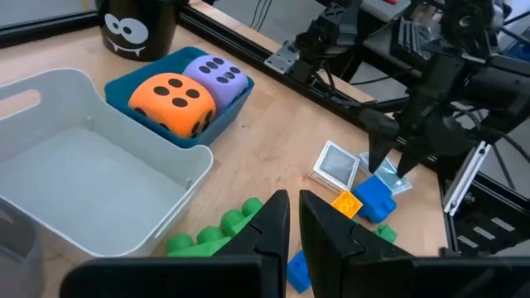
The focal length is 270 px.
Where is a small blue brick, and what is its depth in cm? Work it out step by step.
Position in the image: (373, 193)
Opposite edges: (359, 186), (387, 216)
Apparent size = sqrt((387 - 359)^2 + (216 - 186)^2) = 41 px
Actual size ≈ 5.8 cm
Depth = focal length * actual size / apparent size = 270 * 5.8 / 41 = 38.2 cm
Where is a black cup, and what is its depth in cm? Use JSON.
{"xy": [137, 21], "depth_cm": 40.2}
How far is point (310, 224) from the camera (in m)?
0.086
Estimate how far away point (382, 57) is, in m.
0.818
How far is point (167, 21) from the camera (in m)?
0.432
